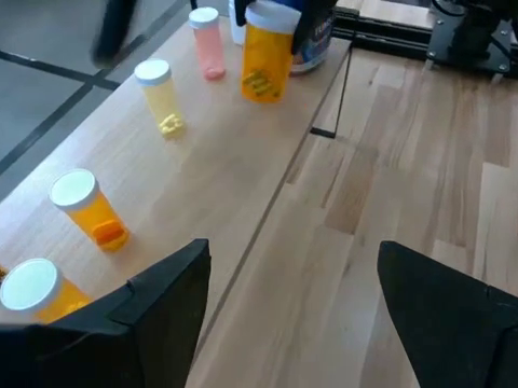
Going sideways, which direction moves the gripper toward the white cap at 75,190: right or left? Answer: Left.
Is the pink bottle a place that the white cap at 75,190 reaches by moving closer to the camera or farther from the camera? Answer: Farther.
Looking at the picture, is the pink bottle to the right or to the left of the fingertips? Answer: Left.
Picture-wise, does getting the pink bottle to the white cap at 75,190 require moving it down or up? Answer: Down.
